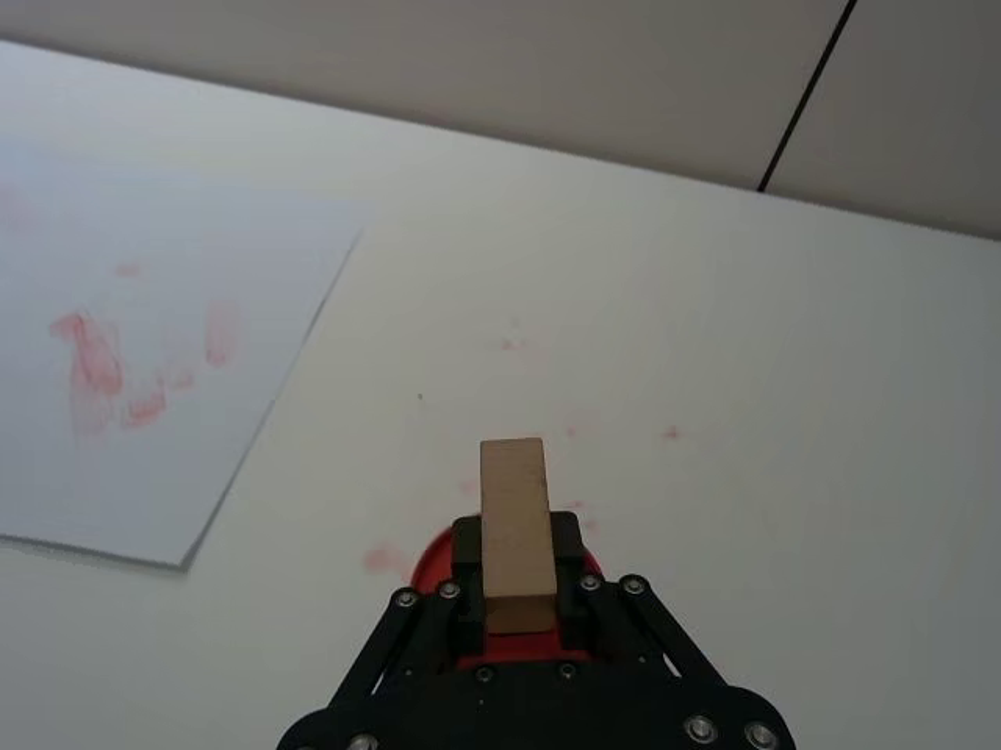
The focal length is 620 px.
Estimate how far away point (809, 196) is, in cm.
43.7
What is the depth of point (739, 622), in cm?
22.6
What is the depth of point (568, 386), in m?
0.281
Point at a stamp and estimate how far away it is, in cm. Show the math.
Position in the image: (516, 524)
Edge pixels: (510, 440), (522, 632)
Apparent size = √((522 − 510)² + (632 − 440)²) = 192 px
Actual size ≈ 4.9 cm
Distance = focal length × actual size / apparent size = 620 × 4.9 / 192 = 15.8 cm
